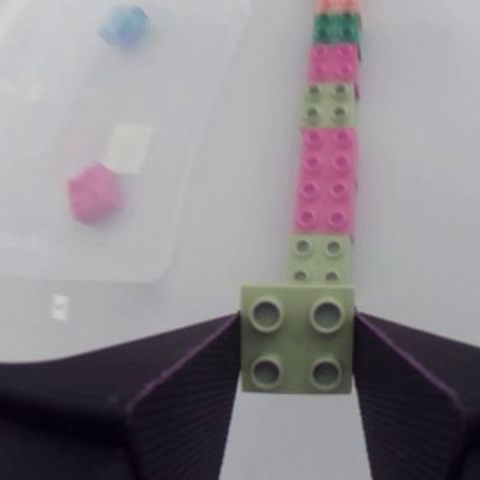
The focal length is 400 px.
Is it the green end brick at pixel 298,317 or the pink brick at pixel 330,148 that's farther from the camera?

pink brick

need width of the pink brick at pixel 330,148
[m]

0.032

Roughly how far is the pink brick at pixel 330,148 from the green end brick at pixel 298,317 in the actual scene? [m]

0.143

